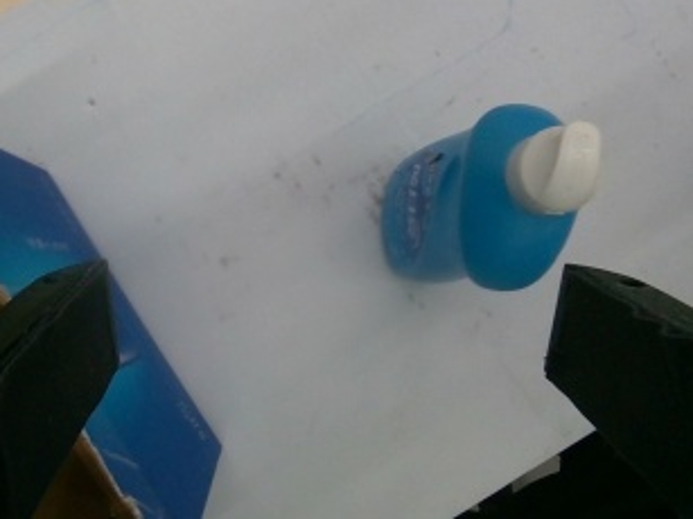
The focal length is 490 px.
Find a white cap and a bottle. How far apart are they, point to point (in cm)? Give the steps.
White cap: at (554, 161), depth: about 17.7 cm
Bottle: at (488, 192), depth: about 20.4 cm
Offset across the image: about 1.5 cm
Depth offset = 20.4 - 17.7 = 2.7 cm
Distance = sqrt(offset across the image^2 + depth offset^2) = sqrt(1.5^2 + 2.7^2) = 3.1 cm
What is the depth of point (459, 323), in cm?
37.1
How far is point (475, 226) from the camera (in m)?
0.21
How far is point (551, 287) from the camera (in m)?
0.37
